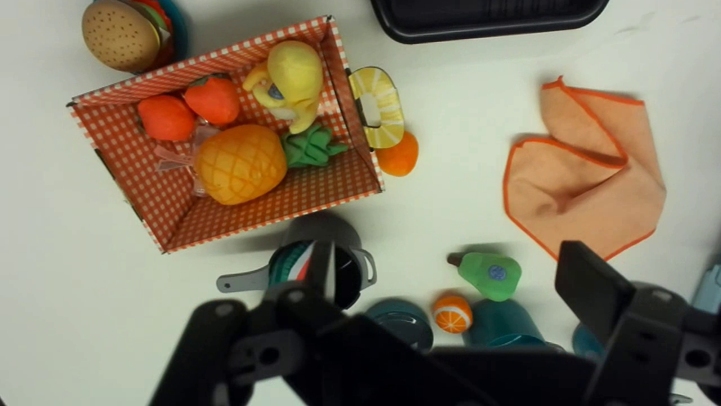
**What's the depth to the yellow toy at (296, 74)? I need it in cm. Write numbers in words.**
Thirty-six centimetres

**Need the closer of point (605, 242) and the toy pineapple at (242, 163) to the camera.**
The toy pineapple at (242, 163)

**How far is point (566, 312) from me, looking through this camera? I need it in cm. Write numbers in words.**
Sixty-five centimetres

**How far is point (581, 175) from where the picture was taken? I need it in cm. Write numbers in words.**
Fifty-one centimetres

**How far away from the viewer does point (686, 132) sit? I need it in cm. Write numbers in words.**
Fifty-two centimetres

